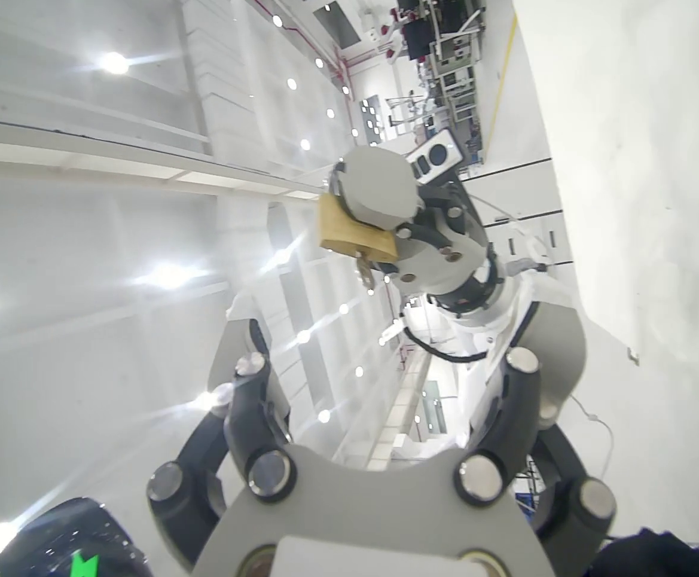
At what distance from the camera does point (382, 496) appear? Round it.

7 cm

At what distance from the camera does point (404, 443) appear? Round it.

604 cm

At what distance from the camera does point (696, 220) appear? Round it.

19 cm

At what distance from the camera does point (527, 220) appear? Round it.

208 cm

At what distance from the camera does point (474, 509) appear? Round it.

6 cm

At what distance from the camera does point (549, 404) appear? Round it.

9 cm

